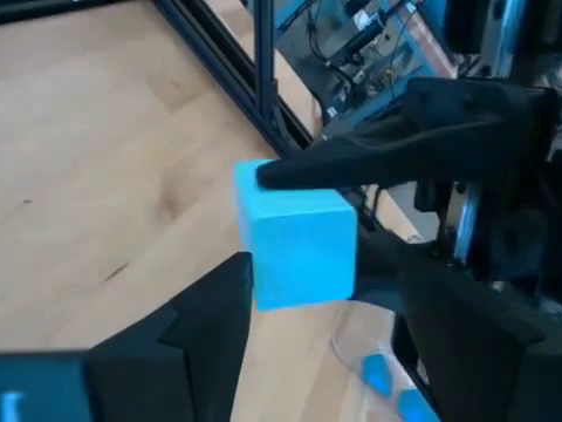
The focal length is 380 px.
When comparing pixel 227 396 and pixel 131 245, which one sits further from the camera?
pixel 131 245

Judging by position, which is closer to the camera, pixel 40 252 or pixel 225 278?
pixel 225 278

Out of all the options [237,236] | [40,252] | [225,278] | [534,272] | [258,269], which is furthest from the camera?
[237,236]

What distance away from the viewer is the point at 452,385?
3.09 inches

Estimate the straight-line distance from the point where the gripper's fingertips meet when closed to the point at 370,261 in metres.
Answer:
0.040

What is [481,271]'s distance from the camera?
0.156 m

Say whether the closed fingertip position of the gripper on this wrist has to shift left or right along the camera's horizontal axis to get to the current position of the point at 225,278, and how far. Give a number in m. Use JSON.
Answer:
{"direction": "left", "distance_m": 0.027}

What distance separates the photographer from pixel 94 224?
1.114 feet

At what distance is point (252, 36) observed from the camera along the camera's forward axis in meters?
0.589

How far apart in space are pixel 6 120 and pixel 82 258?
0.134 metres

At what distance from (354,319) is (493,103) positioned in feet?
1.411

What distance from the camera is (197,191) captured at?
42.7 centimetres

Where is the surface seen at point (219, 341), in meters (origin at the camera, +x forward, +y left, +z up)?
(0.076, 0.012, -0.026)

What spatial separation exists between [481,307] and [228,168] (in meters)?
0.424

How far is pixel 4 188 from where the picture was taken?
0.304 meters

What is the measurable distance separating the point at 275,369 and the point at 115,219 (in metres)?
0.225

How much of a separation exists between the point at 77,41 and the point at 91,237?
0.219m

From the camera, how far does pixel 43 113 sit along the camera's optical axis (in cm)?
34.8

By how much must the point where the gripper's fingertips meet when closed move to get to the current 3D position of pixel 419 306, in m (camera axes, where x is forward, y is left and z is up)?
(-0.016, -0.021, -0.005)

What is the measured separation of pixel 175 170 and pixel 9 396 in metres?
0.398

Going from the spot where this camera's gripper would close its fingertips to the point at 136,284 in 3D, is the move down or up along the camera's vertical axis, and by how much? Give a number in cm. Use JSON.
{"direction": "down", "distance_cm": 4.7}

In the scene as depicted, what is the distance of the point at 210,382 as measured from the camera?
0.072 m

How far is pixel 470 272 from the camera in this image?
15.4 centimetres

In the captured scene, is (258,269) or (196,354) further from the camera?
(258,269)

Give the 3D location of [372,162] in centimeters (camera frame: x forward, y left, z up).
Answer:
(12.6, -3.1, 1.6)

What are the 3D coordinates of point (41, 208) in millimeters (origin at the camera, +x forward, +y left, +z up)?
(316, 198, 2)

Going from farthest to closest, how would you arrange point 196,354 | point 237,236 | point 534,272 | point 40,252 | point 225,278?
point 237,236 > point 40,252 > point 534,272 > point 225,278 > point 196,354
